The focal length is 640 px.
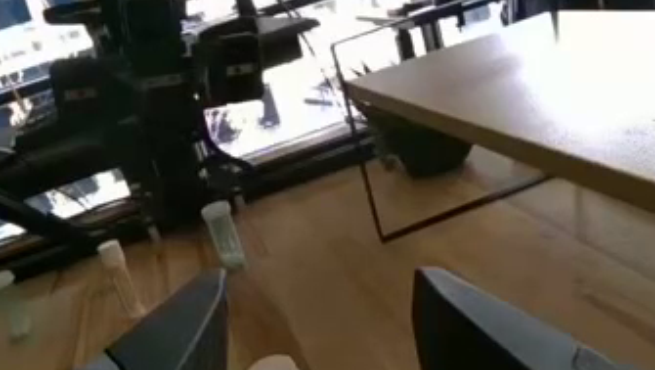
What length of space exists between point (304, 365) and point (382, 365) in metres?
0.055

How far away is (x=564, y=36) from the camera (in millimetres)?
476

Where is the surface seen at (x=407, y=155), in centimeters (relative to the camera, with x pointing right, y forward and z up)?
(8.3, 68.5, 3.1)

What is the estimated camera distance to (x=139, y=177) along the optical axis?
74.1 cm

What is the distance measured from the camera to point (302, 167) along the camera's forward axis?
2.579 ft

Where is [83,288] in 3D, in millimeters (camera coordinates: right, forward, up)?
(-254, 638, -108)

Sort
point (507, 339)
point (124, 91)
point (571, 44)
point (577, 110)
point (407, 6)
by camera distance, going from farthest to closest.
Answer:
1. point (407, 6)
2. point (124, 91)
3. point (571, 44)
4. point (577, 110)
5. point (507, 339)

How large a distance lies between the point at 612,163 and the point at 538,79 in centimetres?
14.9

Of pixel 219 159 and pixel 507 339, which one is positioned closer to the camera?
pixel 507 339

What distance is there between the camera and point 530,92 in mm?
360

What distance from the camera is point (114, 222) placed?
2.433 feet

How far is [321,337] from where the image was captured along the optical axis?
1.495 feet

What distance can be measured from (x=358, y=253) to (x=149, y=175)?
0.296 meters

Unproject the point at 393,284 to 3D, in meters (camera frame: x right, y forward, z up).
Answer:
(0.050, 0.499, -0.077)

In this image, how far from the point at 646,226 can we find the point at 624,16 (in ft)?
0.513

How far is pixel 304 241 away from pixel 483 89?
273 millimetres

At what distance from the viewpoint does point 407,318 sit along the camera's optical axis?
45.2 cm

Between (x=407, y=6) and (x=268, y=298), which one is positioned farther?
(x=407, y=6)

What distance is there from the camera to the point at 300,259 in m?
0.579

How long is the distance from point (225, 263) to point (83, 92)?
0.207m

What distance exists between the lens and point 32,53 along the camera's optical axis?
3253 mm

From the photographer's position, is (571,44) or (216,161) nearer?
(571,44)

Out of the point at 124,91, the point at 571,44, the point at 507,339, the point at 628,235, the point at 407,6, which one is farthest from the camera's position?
the point at 407,6
